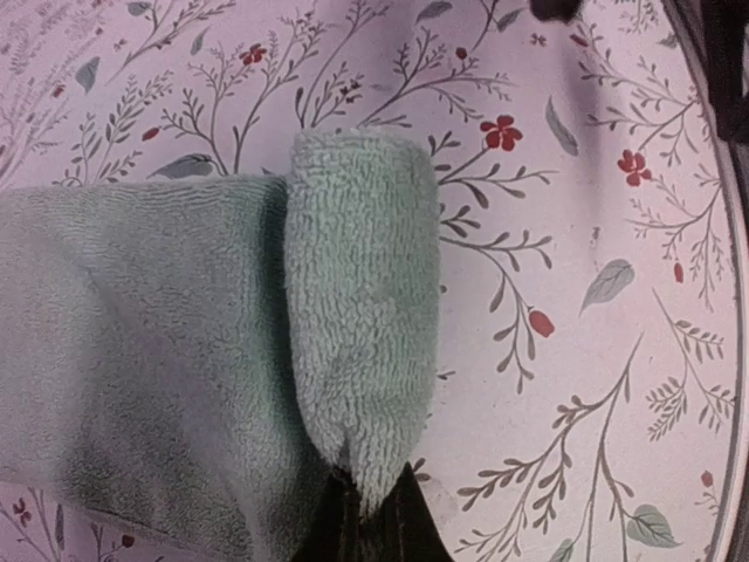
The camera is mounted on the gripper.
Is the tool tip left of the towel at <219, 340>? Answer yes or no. No
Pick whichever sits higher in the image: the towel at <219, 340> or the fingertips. The towel at <219, 340>
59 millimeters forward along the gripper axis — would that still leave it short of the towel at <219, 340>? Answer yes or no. No
